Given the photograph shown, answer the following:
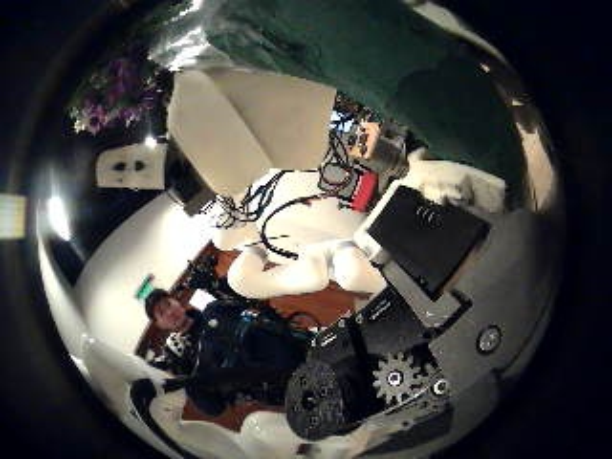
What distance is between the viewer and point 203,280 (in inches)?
16.52

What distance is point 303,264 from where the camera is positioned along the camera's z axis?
375 millimetres

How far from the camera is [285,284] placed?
35.9 centimetres

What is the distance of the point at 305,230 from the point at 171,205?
210.0 centimetres

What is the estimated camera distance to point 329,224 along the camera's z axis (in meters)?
2.210

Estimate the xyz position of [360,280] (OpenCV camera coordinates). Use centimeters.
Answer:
(13.7, 12.6, 31.4)

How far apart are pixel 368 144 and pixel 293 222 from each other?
1408mm

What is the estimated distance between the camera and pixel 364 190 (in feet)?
5.387

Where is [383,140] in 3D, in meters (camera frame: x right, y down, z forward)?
(1.214, -1.284, 1.786)

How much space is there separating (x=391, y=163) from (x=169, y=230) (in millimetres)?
3301

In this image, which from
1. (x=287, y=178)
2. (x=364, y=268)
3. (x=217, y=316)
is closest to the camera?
(x=364, y=268)

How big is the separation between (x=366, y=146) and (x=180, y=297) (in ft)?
7.534

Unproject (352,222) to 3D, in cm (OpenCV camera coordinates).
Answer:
(82.4, -5.8, 228.4)

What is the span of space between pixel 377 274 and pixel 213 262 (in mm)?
544

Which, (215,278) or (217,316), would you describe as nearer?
(215,278)

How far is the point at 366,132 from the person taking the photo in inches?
49.98

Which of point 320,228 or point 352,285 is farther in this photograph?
point 320,228

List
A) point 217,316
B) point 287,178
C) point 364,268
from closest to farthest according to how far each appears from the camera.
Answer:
1. point 364,268
2. point 217,316
3. point 287,178

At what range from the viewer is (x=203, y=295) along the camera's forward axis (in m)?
1.245

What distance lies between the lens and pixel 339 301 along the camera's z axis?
1.813m

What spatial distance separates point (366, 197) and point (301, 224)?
0.991 meters

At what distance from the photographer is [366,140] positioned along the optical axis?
1.235 meters

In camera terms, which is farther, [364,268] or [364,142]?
[364,142]
